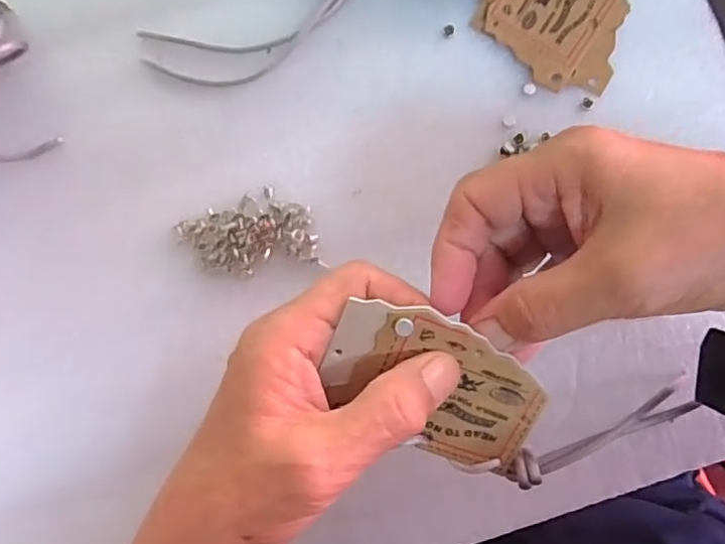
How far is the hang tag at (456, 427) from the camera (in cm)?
22.6
